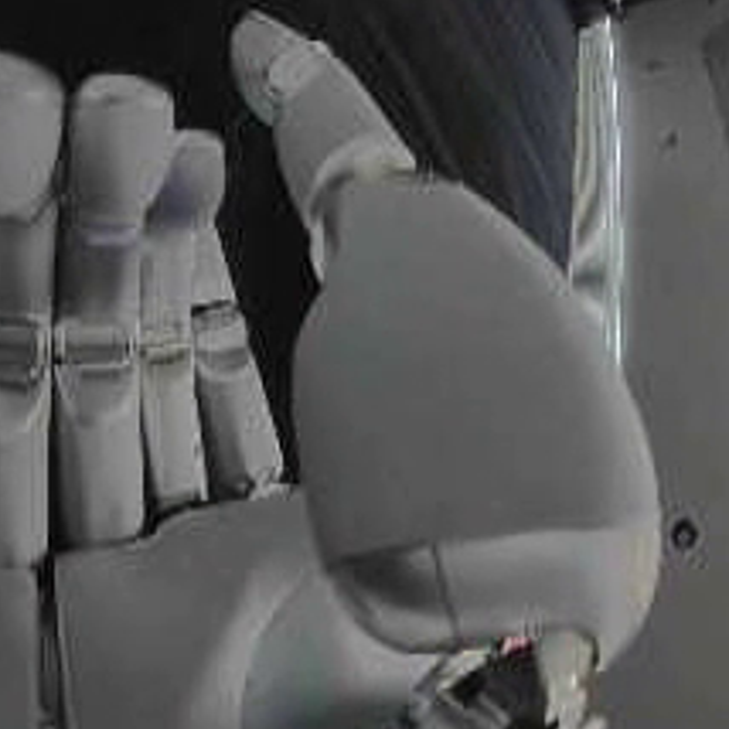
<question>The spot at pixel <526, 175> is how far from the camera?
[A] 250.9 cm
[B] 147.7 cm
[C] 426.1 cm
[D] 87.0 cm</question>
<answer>B</answer>
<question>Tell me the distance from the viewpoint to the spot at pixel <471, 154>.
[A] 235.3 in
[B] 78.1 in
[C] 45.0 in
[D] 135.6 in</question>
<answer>C</answer>
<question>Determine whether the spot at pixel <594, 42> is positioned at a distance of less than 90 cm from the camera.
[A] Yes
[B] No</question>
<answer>B</answer>
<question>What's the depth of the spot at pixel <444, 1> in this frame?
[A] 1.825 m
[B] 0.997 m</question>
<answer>B</answer>
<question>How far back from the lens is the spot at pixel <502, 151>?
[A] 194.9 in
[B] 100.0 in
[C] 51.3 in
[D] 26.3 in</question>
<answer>C</answer>
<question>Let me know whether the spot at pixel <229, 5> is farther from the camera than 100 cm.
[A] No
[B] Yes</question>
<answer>A</answer>
